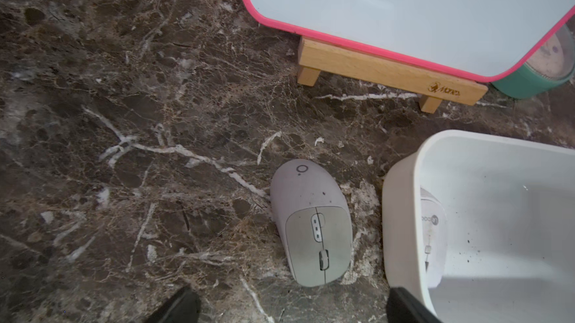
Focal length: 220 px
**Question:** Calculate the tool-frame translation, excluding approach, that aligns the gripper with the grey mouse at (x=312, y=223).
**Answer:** Right by 1.6 cm / down by 2.6 cm.

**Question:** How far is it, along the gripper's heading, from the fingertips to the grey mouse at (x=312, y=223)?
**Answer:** 8.0 cm.

